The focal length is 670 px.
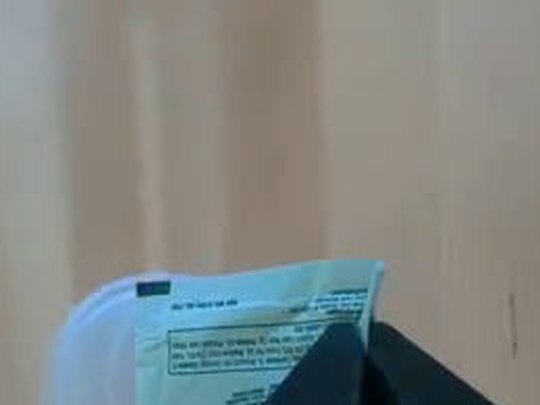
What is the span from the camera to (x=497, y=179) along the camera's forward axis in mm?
248

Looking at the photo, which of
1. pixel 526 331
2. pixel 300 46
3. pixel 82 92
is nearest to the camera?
pixel 526 331

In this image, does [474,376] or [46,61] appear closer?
[474,376]

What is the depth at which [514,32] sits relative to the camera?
246 mm

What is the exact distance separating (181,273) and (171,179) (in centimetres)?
4.4

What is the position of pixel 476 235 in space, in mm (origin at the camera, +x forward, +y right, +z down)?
(252, 78, 13)

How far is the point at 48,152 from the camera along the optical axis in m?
0.354

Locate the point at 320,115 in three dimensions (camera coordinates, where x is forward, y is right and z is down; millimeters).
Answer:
(281, 21, -36)

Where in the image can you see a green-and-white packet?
(225, 370)

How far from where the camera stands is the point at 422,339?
261mm

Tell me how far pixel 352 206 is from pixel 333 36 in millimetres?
70

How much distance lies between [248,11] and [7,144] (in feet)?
0.522

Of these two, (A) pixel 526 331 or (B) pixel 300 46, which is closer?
(A) pixel 526 331

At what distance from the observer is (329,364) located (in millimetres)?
87

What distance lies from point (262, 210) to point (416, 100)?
0.263 ft

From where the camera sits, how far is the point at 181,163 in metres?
0.315

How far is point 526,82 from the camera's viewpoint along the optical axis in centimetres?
24.4

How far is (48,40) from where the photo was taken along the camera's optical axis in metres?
0.352
